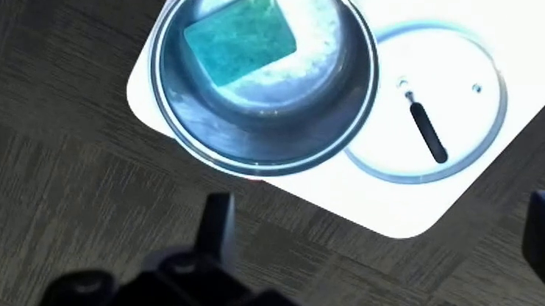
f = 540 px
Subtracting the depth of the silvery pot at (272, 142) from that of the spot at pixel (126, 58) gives 65.3 cm.
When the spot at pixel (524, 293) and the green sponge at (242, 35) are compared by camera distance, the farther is the spot at pixel (524, 293).
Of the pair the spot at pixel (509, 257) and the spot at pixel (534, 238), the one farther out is the spot at pixel (509, 257).
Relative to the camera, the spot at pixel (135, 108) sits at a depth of 53.4 cm.
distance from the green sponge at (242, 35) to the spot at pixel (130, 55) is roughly 72.5 cm
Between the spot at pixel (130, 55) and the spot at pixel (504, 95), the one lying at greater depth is the spot at pixel (130, 55).
